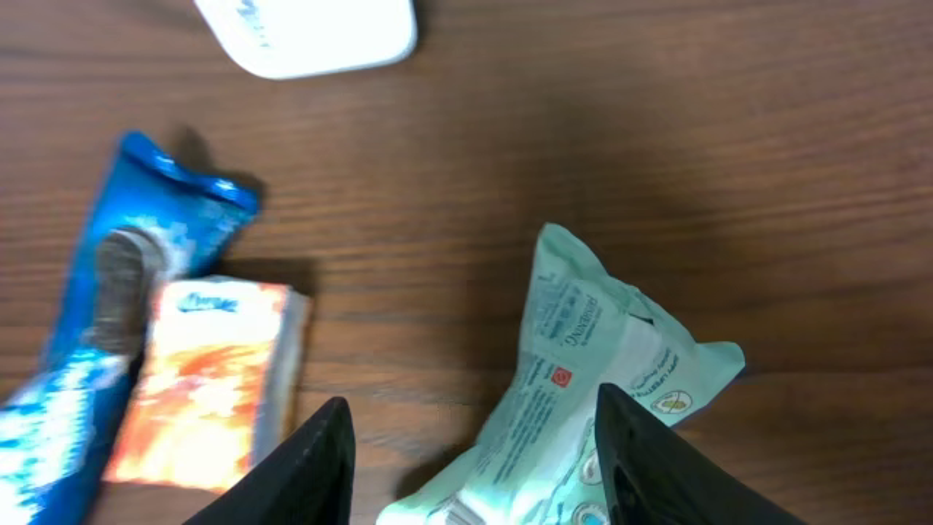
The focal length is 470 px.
To grasp the blue packet at <169, 213>, the jaws have to slide left.
The approach-axis offset between the TCP and the blue packet at <169, 213> is 10 cm.
